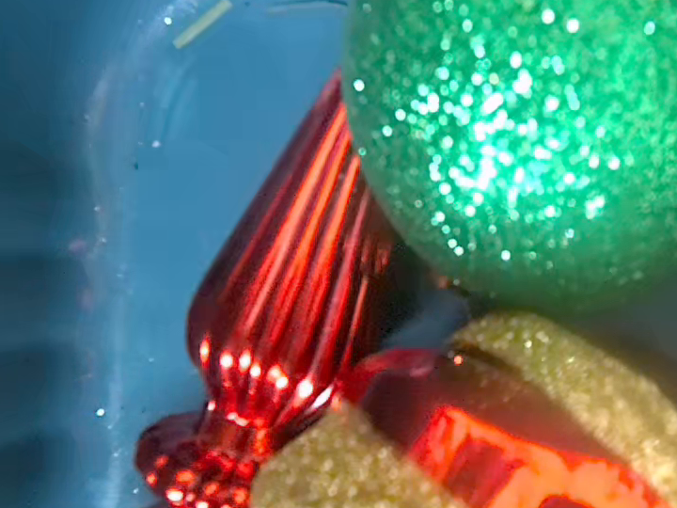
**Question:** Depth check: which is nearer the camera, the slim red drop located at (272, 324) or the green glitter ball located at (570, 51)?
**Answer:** The green glitter ball, it seems.

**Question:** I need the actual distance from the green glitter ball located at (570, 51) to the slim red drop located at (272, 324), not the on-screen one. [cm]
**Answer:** Somewhere around 5.8 cm.

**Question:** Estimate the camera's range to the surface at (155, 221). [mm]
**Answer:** 132 mm or so.

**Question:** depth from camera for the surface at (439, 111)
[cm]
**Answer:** It's about 7.6 cm away.

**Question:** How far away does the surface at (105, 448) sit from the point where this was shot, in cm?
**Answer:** It's roughly 13.7 cm from the lens.

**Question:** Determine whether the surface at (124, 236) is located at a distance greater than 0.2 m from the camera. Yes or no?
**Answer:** no

